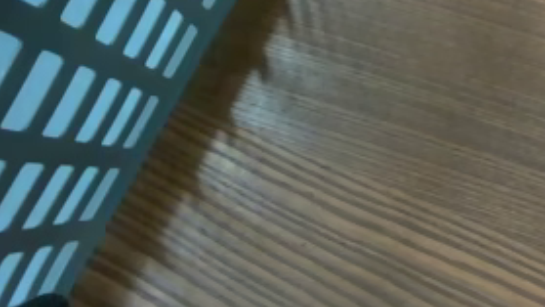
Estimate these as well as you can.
The distance between the camera and the spot at pixel (506, 171) comes out to 11.9 inches.
The spot at pixel (383, 157) sits 12.6 inches from the camera.
A straight line from the spot at pixel (331, 214) to the spot at pixel (397, 116) would be 2.4 inches long.
The z-distance from the camera to the spot at pixel (331, 214) is 12.7 inches.
The depth at the spot at pixel (221, 114) is 13.6 inches.
From the lens, the spot at pixel (16, 49) is about 7.5 inches away.
The depth of the spot at pixel (143, 184) is 13.8 inches.
